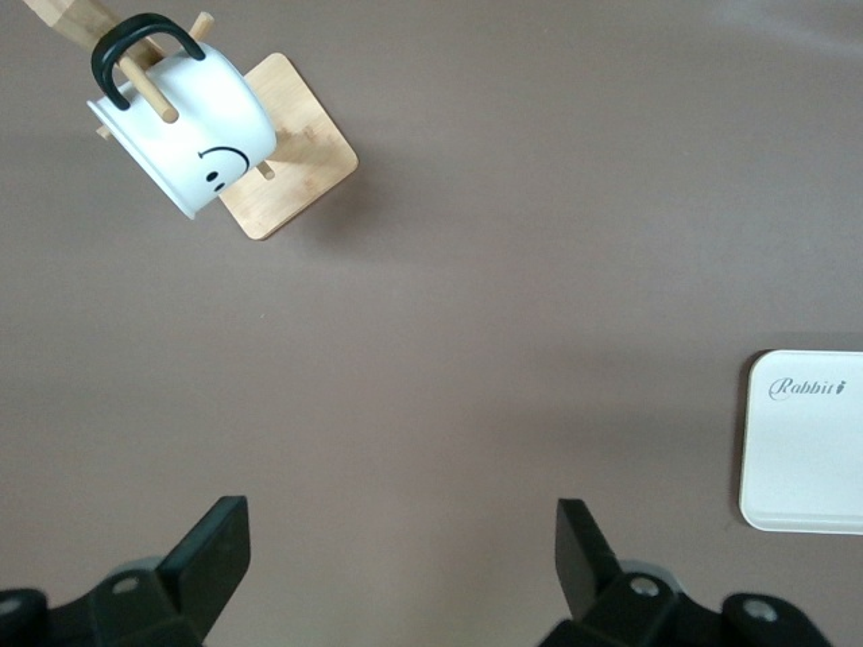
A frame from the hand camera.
remaining stroke from the gripper tips to the cup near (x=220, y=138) = 7.7 inches
left or right from the fingertips to the cup = left
